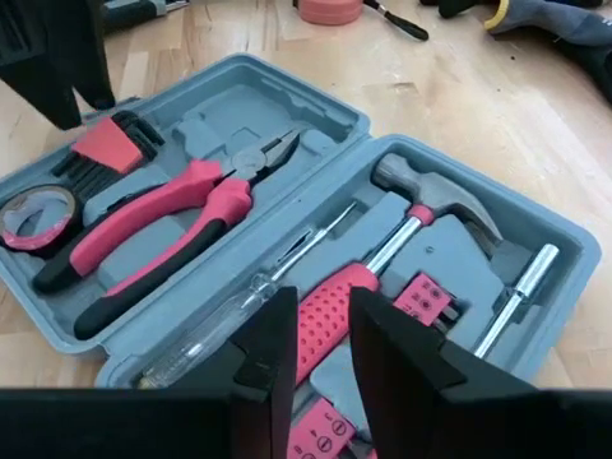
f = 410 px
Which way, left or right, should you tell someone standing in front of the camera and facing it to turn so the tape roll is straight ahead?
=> right
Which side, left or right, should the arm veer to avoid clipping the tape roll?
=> right
